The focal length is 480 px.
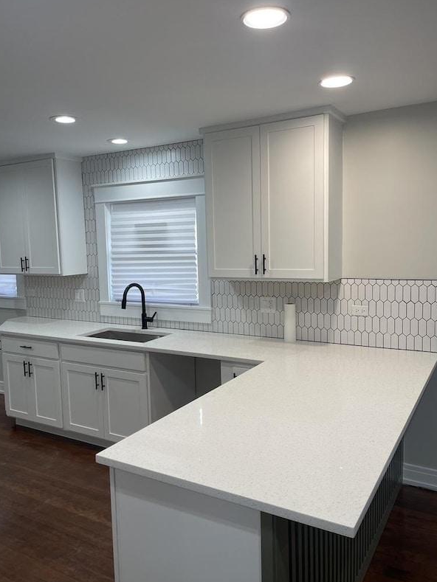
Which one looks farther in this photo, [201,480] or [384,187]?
[384,187]

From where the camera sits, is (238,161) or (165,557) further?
(238,161)

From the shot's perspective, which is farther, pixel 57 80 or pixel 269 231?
pixel 269 231

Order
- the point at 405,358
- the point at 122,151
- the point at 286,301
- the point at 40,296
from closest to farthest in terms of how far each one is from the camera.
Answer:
the point at 405,358 → the point at 286,301 → the point at 122,151 → the point at 40,296

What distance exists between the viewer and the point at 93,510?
112 inches

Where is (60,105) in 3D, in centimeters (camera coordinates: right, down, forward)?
(-86, -101, 258)

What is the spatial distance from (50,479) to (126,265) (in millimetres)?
1769

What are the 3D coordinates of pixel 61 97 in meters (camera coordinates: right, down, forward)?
(-0.80, -1.00, 2.44)

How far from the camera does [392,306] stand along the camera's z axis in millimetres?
2976

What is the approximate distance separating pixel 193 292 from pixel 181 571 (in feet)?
8.13

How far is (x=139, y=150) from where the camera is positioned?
12.7 feet

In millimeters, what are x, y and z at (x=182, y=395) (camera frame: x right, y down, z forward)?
(-272, 796, 3669)

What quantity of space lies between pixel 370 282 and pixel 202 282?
1290mm

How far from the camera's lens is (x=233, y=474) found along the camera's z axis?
1.41m

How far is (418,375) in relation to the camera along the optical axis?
2400 millimetres

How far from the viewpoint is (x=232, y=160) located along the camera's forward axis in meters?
3.06

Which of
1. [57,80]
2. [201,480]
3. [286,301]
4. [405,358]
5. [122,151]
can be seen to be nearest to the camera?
[201,480]

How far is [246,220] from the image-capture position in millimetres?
3061

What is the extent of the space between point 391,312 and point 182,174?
183 cm

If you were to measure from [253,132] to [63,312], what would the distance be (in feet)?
8.63

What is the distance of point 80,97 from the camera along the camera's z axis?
2458 millimetres

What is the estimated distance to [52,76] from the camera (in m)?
2.14

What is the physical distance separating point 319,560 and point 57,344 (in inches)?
107
